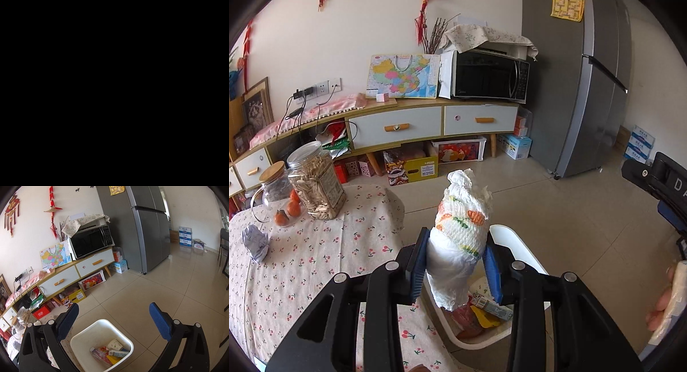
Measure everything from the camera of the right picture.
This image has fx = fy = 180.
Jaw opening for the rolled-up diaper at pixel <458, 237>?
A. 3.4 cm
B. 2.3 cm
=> A.
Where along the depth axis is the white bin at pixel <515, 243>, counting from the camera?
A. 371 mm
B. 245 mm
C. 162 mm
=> A.
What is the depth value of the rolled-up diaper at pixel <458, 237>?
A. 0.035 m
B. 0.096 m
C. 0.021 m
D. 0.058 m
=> B.
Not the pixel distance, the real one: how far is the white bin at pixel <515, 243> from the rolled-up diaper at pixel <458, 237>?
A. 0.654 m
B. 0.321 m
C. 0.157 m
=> B.
